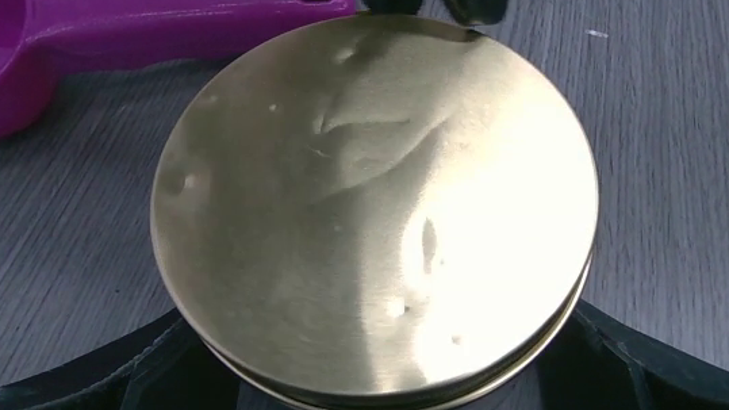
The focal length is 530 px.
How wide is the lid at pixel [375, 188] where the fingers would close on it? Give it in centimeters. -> 7.8 cm or so.
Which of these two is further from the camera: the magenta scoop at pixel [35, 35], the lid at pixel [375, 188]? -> The magenta scoop lies farther out.
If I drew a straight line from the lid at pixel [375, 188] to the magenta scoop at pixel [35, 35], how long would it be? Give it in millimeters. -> Roughly 155 mm.
